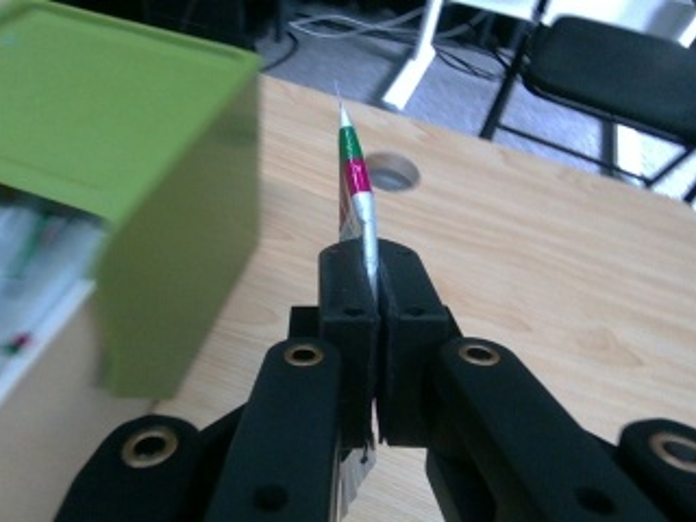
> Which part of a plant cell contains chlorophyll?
The chloroplasts
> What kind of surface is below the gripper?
A light wood-look tabletop
> Can you tell if the surface at x=525, y=61 is more than 0.49 m away from the camera?
yes
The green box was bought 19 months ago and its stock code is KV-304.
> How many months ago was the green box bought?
The green box was bought 19 months ago.
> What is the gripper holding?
A thin, shiny item with coloured bands
> What depth would a depth sensor at the camera report for the surface at x=307, y=168? Reply in plain English.
Close to 0.372 m.
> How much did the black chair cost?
Can't tell from the photo
> Who's closer to the camera, the surface at x=375, y=151 or the spot located at x=64, y=120? Reply in plain English.
The spot located at x=64, y=120, I think.
